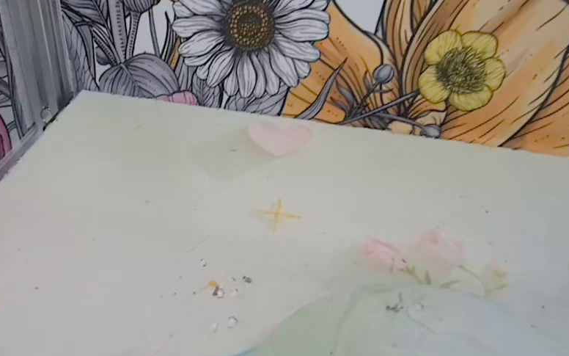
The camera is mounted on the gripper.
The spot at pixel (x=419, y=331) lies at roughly 28 centimeters from the camera.
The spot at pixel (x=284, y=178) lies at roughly 38 centimeters from the camera.
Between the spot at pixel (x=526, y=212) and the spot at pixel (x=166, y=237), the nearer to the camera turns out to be the spot at pixel (x=166, y=237).
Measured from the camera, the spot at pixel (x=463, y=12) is 42 centimeters away.
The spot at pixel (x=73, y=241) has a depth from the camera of 30 centimeters.
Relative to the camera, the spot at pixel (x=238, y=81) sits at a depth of 47 centimeters.
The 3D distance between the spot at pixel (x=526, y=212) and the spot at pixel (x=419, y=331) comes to 14 centimeters.
